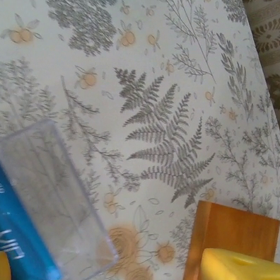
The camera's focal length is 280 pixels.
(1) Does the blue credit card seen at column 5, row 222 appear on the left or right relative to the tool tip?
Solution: left
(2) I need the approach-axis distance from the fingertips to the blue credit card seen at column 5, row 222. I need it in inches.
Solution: 2.6
